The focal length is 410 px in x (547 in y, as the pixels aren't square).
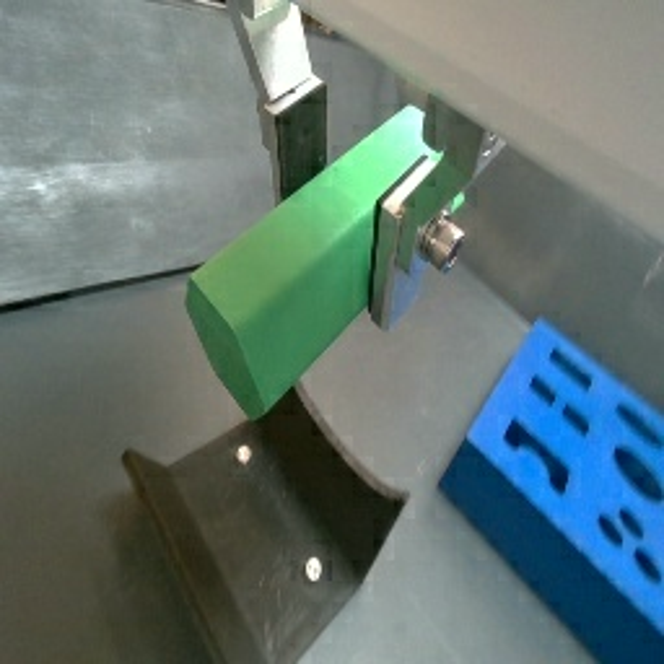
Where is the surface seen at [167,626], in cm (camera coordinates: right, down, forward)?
(-8.4, 11.9, 21.5)

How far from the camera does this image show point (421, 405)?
0.390 m

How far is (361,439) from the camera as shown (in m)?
0.340

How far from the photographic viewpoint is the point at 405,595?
26.8cm

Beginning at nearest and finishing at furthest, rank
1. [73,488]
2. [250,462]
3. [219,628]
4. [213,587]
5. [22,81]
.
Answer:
[219,628]
[213,587]
[73,488]
[250,462]
[22,81]

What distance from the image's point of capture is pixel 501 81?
0.068 meters

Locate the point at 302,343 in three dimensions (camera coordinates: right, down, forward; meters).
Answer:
(-0.007, 0.003, 0.127)

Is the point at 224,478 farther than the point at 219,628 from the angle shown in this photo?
Yes

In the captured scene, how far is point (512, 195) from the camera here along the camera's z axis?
56.7cm

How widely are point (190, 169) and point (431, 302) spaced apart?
0.308 metres

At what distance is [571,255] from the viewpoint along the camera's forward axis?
0.525 m

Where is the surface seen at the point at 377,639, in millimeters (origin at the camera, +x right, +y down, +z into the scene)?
(32, 141, 246)

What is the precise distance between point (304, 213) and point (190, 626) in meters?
0.187

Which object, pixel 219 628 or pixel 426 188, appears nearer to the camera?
pixel 426 188

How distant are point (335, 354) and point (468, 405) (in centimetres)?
14.2

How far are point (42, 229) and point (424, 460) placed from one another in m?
0.343

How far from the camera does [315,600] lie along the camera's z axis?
24.1cm

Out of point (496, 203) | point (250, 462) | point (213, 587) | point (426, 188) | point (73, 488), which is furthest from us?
point (496, 203)

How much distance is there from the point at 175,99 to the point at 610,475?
473mm

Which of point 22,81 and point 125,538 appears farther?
point 22,81

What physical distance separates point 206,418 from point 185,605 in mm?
104

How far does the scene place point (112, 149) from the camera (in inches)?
14.12

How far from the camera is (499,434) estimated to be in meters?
0.317
